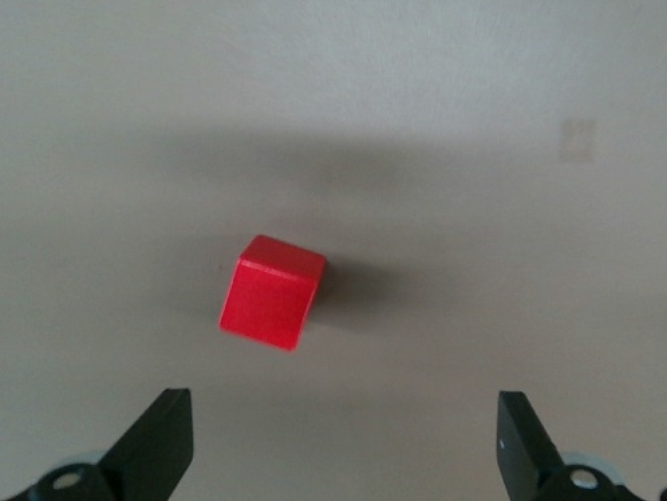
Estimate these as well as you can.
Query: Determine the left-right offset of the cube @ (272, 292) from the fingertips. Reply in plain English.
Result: Compared with the fingertips, the cube @ (272, 292) sits off to the side by 2.1in to the left.
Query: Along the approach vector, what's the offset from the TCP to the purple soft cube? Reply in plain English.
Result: I can't answer that: there isn't a purple soft cube in the photo.
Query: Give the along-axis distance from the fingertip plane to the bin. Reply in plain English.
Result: I can't see the bin here.
